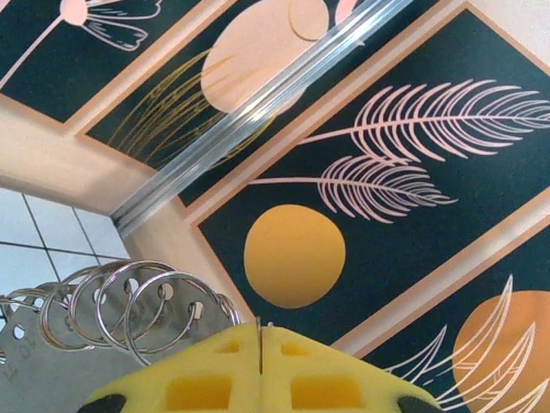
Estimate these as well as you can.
<question>Say the depth of the surface at 180,235. Use a full sentence.</question>
<answer>The picture puts the surface at 180,235 at a depth of 32.5 inches.</answer>
<question>Now determine: the surface at 498,142 or the surface at 34,38, which is farther from the camera? Use a full sentence.</question>
<answer>Given the surface at 498,142 and the surface at 34,38, the farther one from the lens is the surface at 498,142.</answer>
<question>how far away is the surface at 375,235 from the camera in this shot
Use a full sentence.</question>
<answer>The picture puts the surface at 375,235 at a depth of 28.4 inches.</answer>
<question>Depth-wise, how much farther is the surface at 445,78 than the surface at 386,381? Use a full sentence.</question>
<answer>How much farther the surface at 445,78 is than the surface at 386,381 from the camera: 26.1 inches.</answer>
